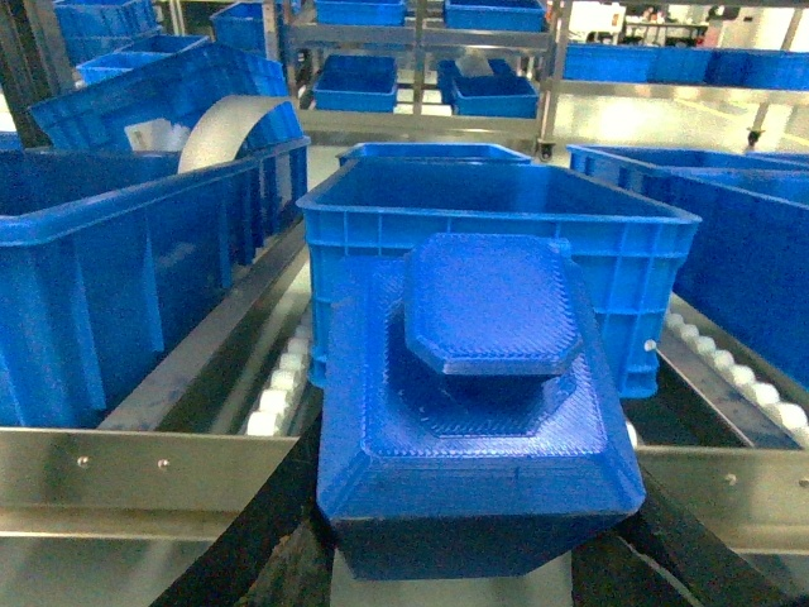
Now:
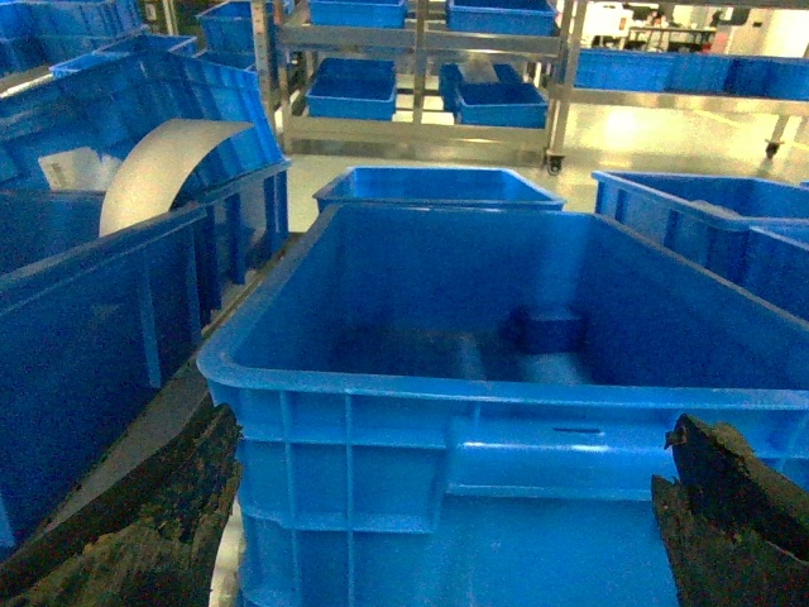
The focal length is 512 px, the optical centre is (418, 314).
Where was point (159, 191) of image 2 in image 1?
[226, 144]
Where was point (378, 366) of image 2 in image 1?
hidden
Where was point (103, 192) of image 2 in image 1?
[175, 151]
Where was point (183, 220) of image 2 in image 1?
[244, 166]
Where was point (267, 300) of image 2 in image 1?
[323, 192]
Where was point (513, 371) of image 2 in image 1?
hidden
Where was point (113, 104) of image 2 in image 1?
[184, 84]
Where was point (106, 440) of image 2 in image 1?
[200, 313]
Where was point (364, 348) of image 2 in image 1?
hidden
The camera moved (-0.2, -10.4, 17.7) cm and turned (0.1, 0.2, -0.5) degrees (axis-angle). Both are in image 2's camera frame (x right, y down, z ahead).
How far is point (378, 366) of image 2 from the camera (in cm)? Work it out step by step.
Match in image 1: hidden, so can't triangulate
Estimated depth ≈ 56.1 cm
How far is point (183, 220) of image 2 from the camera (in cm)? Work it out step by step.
Match in image 1: (244, 166)
Lens distortion: small
Corrected for the turn = (244, 166) rotated by (-0.1, -0.2, 0.5) degrees = (243, 165)
Parallax in x = 243 - 183 = 60 px
Pixels from centre = 243 - 418 = -175 px
Depth = (focal length * move right - pixels from centre * move ahead) / parallax = (512 * (-0.2) - (-175) * 17.7) / 60 = (-102.4 - (-3097.5)) / 60 = 2995.1 / 60 = 49.9 cm
